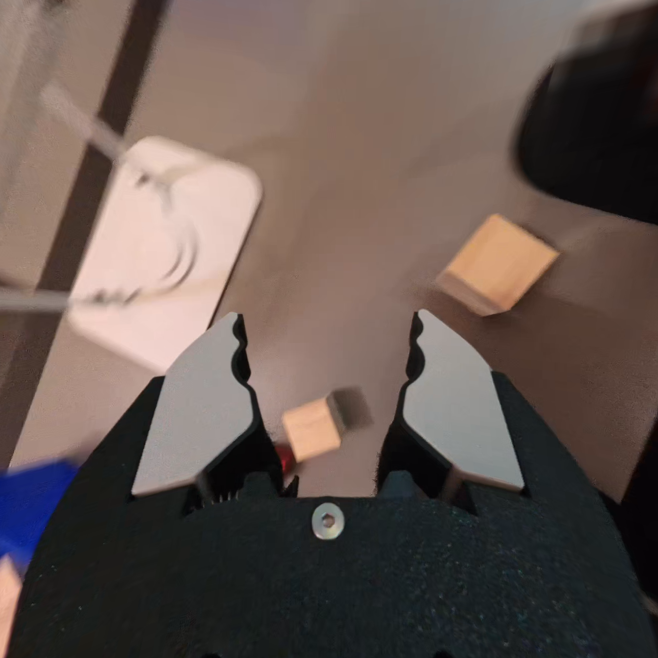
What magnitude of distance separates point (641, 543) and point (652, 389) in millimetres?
116

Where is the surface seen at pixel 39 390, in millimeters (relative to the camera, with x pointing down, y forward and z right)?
(70, 318, -333)

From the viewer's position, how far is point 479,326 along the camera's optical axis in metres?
0.241

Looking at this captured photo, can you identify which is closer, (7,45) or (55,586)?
(55,586)

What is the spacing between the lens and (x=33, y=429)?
0.317 meters

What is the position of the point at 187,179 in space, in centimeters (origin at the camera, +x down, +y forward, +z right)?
(-15.8, 29.1, -14.9)

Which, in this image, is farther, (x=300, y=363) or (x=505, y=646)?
(x=300, y=363)

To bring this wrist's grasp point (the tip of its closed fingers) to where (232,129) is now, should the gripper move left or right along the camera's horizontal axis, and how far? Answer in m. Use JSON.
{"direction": "left", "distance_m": 0.101}

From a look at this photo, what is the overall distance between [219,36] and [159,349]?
1.114 ft

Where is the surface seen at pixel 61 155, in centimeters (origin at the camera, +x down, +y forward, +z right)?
(-20.4, 32.5, -31.5)

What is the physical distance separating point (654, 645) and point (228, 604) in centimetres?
6.2

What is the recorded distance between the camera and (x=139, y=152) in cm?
30.2

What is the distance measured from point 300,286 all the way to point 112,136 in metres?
0.284

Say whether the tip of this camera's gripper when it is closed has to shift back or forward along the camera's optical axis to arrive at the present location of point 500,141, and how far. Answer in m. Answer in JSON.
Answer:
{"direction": "forward", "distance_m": 0.099}

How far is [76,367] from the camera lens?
1.018 feet

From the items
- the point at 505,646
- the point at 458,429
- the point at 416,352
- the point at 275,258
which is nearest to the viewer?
the point at 505,646

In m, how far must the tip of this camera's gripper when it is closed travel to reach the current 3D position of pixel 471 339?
0.159

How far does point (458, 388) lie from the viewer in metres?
0.082

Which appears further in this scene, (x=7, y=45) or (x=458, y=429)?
(x=7, y=45)

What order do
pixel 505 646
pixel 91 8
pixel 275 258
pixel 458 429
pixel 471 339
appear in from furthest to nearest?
pixel 91 8
pixel 275 258
pixel 471 339
pixel 458 429
pixel 505 646

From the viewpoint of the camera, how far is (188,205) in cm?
29.0

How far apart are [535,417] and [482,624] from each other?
5.1cm

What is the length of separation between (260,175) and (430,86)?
180mm

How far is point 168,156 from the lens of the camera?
296 millimetres

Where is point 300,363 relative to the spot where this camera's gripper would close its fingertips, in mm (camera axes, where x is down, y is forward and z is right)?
(42, 123, -28)

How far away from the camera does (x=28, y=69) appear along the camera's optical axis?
0.133m

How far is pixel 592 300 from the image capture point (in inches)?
8.92
